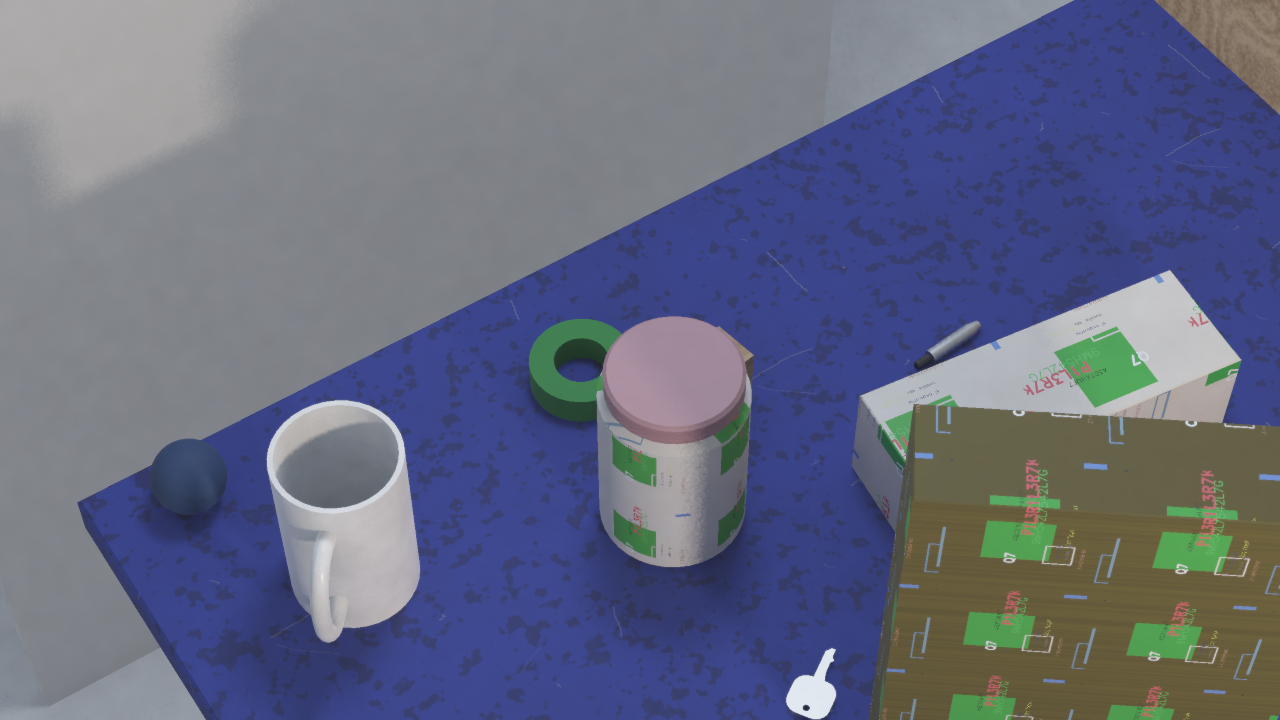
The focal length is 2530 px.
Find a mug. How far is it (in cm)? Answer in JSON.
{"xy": [353, 542], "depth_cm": 131.9}
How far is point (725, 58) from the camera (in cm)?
207.6
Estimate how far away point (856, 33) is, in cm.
264.7
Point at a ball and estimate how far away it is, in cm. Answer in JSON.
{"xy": [188, 476], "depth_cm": 139.9}
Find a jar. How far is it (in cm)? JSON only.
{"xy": [673, 441], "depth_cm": 131.1}
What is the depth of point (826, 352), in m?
1.499
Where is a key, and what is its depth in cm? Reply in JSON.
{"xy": [813, 693], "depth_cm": 135.6}
